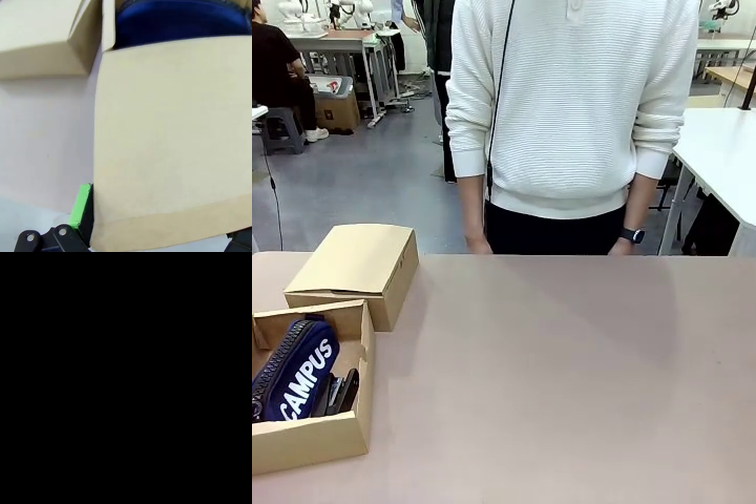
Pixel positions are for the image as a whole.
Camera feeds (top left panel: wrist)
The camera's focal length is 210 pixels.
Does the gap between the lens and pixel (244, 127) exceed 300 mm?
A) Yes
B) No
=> B)
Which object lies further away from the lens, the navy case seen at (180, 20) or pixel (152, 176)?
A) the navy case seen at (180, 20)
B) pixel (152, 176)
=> A)
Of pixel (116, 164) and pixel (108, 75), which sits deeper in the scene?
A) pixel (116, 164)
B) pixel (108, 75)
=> B)
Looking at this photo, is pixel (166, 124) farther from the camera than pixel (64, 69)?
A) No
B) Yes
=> A)
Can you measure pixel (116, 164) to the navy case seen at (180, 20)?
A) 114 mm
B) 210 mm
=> B)
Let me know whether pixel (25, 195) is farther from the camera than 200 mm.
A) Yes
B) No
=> A)
